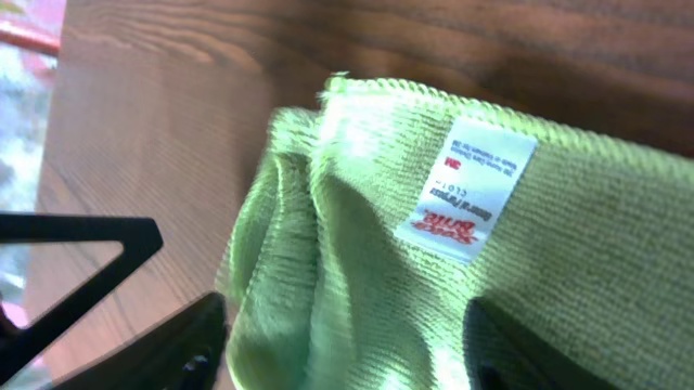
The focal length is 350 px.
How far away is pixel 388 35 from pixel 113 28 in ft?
1.226

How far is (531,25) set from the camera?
125mm

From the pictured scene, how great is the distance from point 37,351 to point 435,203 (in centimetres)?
14.0

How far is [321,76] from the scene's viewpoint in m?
0.187

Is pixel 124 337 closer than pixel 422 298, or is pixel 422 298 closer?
pixel 422 298

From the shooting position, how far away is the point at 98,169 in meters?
0.392

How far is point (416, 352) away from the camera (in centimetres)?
10.5

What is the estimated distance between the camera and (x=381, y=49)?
165 mm

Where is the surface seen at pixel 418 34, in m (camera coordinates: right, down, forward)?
(0.032, -0.070, 0.153)

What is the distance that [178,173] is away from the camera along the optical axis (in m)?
0.278

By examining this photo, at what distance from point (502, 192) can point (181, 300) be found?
254mm

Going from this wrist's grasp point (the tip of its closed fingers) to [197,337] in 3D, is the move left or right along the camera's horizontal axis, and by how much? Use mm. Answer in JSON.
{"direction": "left", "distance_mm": 33}

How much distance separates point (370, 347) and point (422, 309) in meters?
0.021

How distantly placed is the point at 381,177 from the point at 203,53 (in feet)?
0.709

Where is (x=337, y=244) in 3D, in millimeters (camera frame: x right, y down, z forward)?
(-2, 17, 117)

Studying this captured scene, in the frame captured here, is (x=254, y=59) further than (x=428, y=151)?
Yes

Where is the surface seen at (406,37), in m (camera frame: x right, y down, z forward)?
(0.028, -0.070, 0.157)

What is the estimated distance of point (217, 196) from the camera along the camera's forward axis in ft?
0.796

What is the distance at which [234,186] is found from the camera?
231 millimetres

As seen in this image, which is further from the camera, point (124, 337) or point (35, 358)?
point (124, 337)

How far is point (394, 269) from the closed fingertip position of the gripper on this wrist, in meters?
0.025

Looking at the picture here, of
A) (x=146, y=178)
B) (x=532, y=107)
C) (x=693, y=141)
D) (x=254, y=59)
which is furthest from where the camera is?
(x=146, y=178)

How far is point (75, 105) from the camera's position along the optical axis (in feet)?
1.509

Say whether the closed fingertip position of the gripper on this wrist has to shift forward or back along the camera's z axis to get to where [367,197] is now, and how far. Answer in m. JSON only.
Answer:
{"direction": "forward", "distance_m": 0.023}

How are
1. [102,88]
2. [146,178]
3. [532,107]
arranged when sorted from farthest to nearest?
[102,88] > [146,178] > [532,107]

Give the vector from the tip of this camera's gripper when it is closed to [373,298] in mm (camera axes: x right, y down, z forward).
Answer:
(10, -2, 16)

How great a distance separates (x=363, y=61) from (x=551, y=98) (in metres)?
0.086
